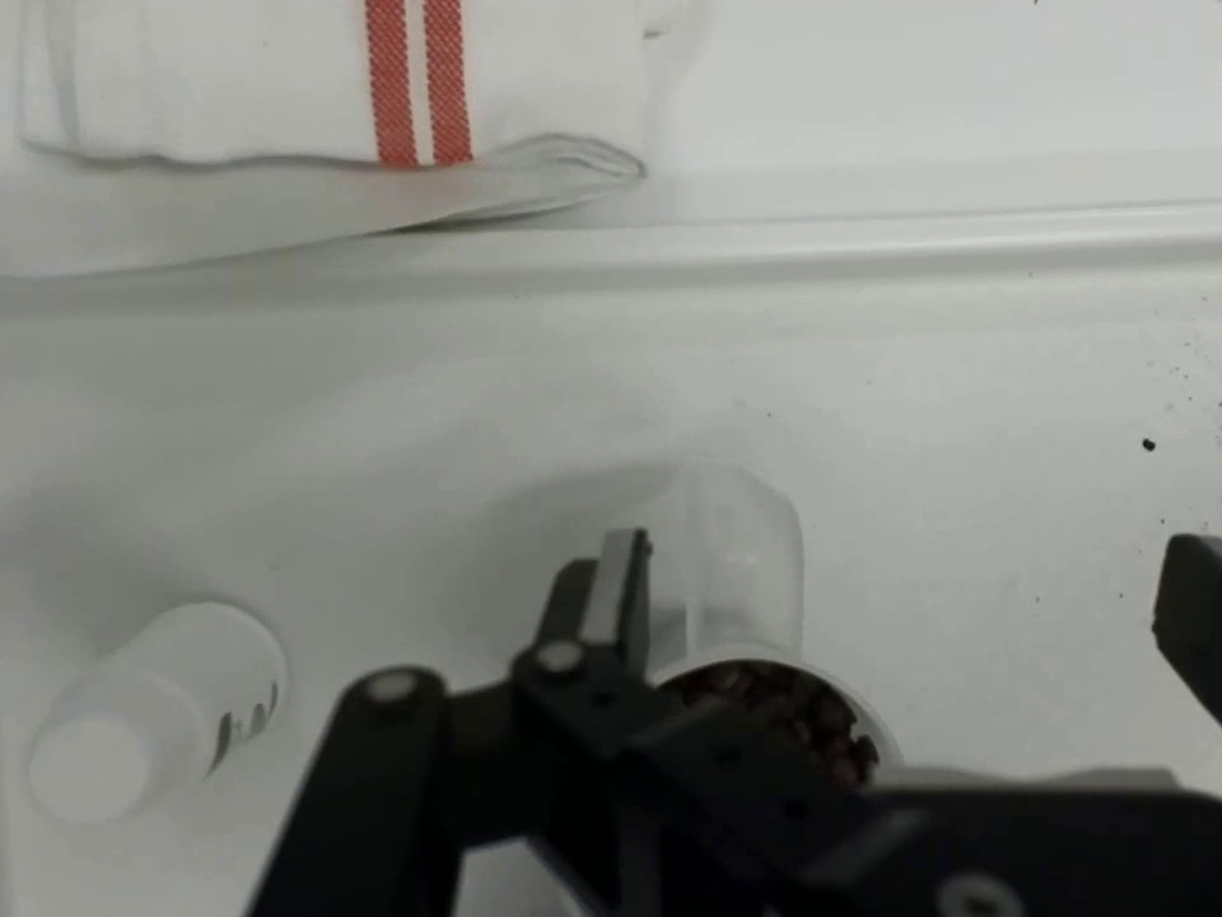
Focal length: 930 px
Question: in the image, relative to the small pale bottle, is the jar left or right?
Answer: Right.

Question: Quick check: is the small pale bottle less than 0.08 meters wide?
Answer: Yes.

